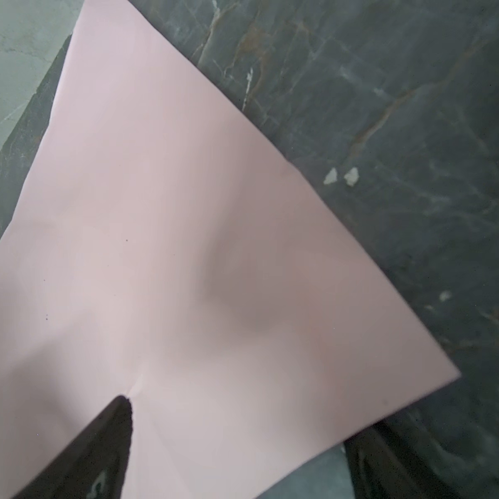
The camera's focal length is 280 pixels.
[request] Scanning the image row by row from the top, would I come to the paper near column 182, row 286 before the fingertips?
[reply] yes
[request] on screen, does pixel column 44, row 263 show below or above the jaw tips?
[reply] above
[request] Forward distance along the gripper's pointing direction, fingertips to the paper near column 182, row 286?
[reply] 5.5 cm
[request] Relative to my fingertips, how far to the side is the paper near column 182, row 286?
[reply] 2.7 cm left
